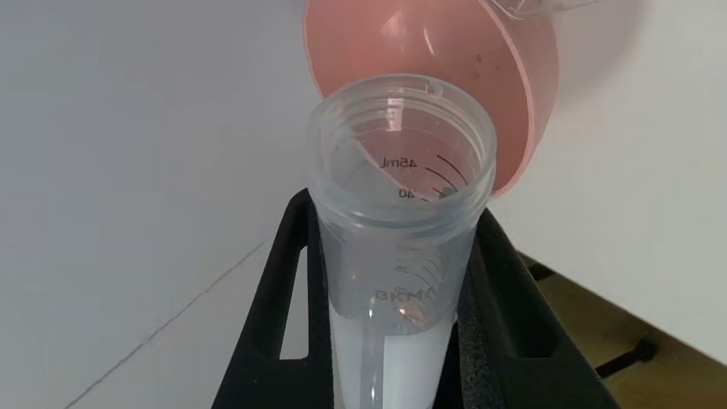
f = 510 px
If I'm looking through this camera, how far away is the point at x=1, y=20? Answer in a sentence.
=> Relative to the camera, the point at x=1, y=20 sits at a depth of 0.236 m.
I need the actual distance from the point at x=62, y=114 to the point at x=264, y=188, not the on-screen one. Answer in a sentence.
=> The distance separating the point at x=62, y=114 and the point at x=264, y=188 is roughly 0.174 m.
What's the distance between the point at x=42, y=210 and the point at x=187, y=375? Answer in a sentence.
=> The segment joining the point at x=42, y=210 and the point at x=187, y=375 has a length of 0.218 m.
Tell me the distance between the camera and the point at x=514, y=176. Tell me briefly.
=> The point at x=514, y=176 is at a depth of 0.248 m.
